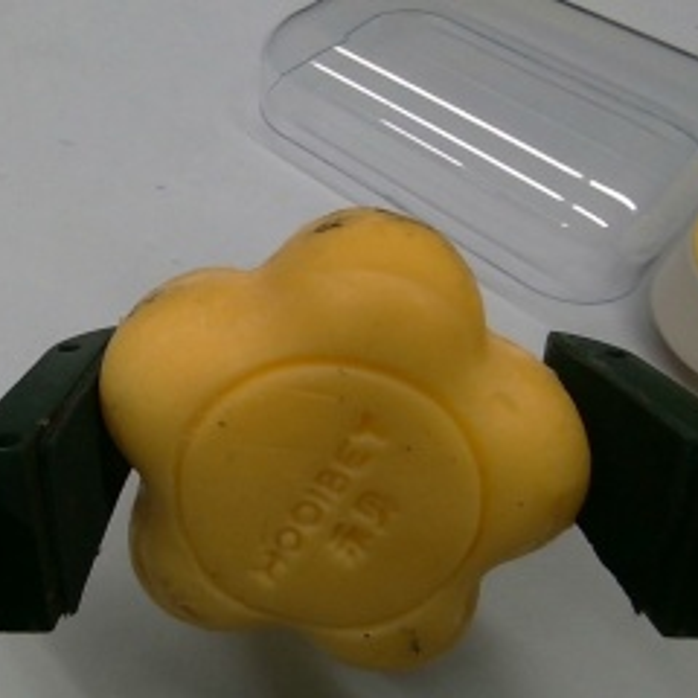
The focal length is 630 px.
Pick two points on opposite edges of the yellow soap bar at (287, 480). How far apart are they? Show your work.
Physical span ≈ 5.4 cm
Edges: (147, 590), (484, 327)
Span in pixels = √((484 - 147)² + (590 - 327)²) = 427 px
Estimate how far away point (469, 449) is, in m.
0.071
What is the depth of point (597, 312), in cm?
16.3
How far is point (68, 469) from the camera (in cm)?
7.2
